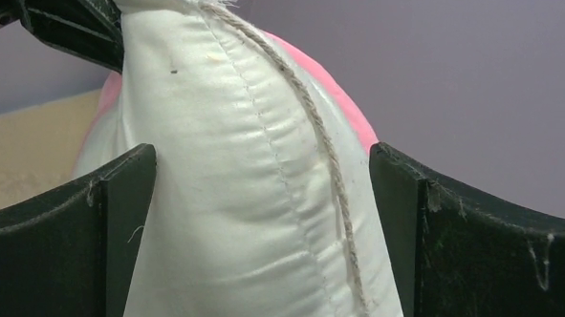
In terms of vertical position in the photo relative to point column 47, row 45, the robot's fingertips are further down.
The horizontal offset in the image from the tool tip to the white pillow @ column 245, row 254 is 0.006 m to the left.
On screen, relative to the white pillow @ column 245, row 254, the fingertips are higher.
